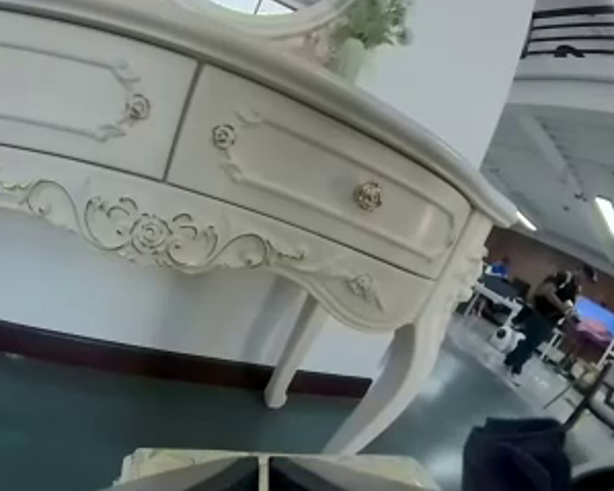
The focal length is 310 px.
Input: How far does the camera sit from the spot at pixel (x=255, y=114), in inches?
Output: The depth is 11.8 inches.
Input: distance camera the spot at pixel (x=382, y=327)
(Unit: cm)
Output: Maybe 42.4 centimeters.
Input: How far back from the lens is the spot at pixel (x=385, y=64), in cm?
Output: The camera is 77.5 centimeters from the spot at pixel (x=385, y=64).
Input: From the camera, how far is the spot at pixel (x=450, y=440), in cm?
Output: I'd say 121.1 centimeters.
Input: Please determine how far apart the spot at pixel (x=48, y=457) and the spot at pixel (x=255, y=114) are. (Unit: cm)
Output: Close to 75.8 centimeters.
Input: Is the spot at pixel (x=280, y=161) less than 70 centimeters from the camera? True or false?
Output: true
